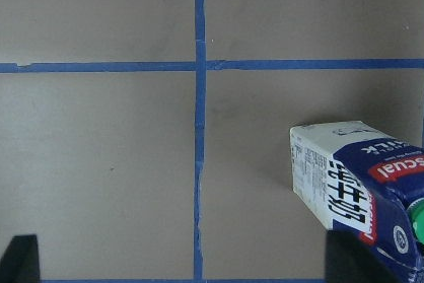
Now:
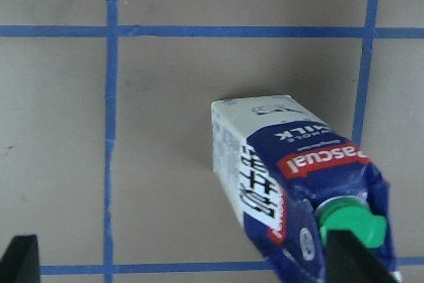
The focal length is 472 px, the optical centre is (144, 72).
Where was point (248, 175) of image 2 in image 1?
[336, 187]
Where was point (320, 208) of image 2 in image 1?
[411, 207]
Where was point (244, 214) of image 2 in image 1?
[334, 222]
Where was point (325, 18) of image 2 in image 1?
[390, 51]
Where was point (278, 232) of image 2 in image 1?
[369, 235]
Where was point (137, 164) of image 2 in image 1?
[223, 185]
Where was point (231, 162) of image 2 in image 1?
[317, 178]
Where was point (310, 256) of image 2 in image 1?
[404, 249]
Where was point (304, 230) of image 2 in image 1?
[397, 228]
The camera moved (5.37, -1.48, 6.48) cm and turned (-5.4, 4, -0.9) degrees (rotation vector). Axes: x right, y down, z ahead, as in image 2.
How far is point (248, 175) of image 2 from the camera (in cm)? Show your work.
In image 1: (336, 187)
Lens distortion: small
Without the rotation = (336, 187) rotated by (5.4, -4, 0.9) degrees = (294, 141)
Disparity in x = 294 - 248 = 46 px
Pixels from centre = 294 - 144 = 150 px
Depth = (focal length × move right - pixels from centre × move ahead) / disparity = (472 × 5.37 - 150 × 6.48) / 46 = (2534.64 - 972) / 46 = 1562.64 / 46 = 34.0 cm
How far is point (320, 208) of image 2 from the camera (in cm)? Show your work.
In image 1: (411, 207)
Lens distortion: small
Without the rotation = (411, 207) rotated by (5.4, -4, 0.9) degrees = (362, 160)
Disparity in y = 160 - 208 = -48 px
Pixels from centre = 160 - 72 = 88 px
Depth = (focal length × move down - pixels from centre × move ahead) / disparity = (472 × (-1.48) - 88 × 6.48) / (-48) = (-698.56 - 570.24) / (-48) = -1268.8 / (-48) = 26.4 cm
